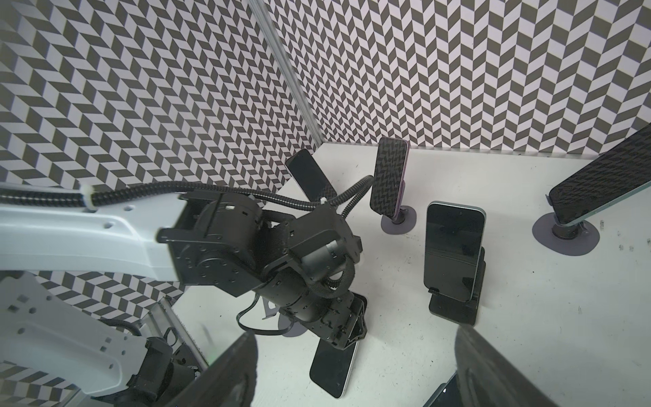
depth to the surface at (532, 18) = 15.2 in.
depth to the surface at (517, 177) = 19.0 in.
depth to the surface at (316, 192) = 23.3 in.
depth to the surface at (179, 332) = 21.3 in.
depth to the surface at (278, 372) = 16.0 in.
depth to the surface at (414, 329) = 14.7 in.
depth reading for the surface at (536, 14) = 15.0 in.
